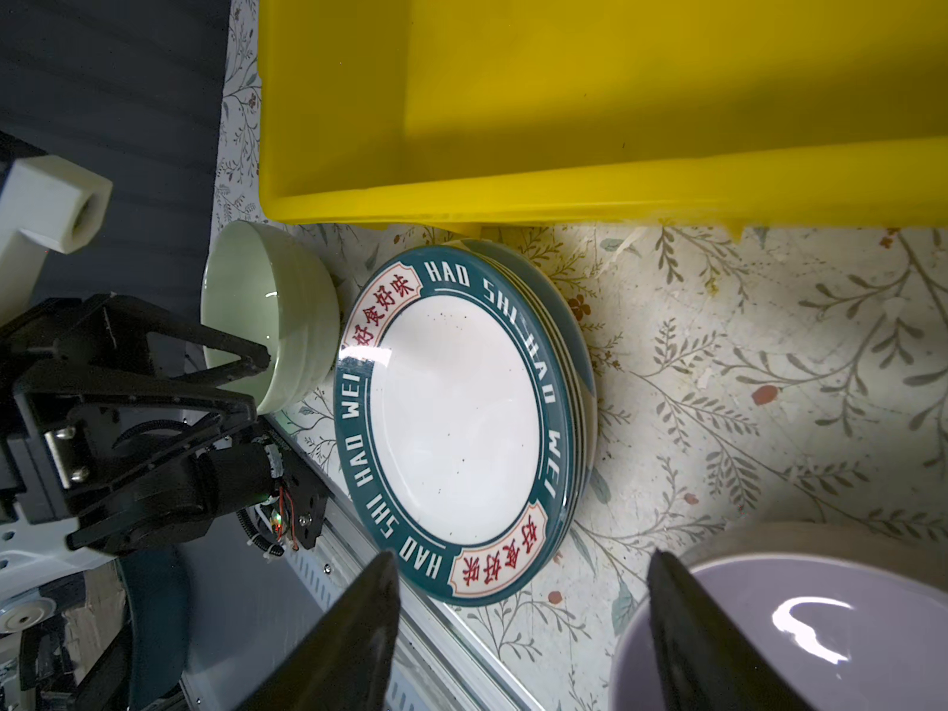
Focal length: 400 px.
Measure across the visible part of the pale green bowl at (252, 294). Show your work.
True size ≈ 14.8 cm
Edges: (239, 222), (300, 399)
Apparent size = √((300 − 239)² + (399 − 222)²) = 187 px
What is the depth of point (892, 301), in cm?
15.5
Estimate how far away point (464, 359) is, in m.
0.251
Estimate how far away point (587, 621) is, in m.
0.236
